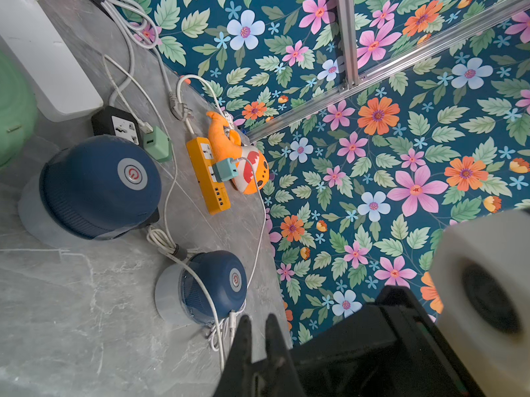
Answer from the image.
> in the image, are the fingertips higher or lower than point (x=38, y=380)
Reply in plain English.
In the image, the fingertips appear higher than point (x=38, y=380).
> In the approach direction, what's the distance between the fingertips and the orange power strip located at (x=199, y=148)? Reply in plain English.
The forward distance from the fingertips along the tool axis to the orange power strip is 403 millimetres.
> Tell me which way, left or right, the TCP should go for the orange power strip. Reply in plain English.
The orange power strip is positioned to the gripper's left.
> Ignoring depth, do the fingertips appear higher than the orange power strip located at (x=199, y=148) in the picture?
No.
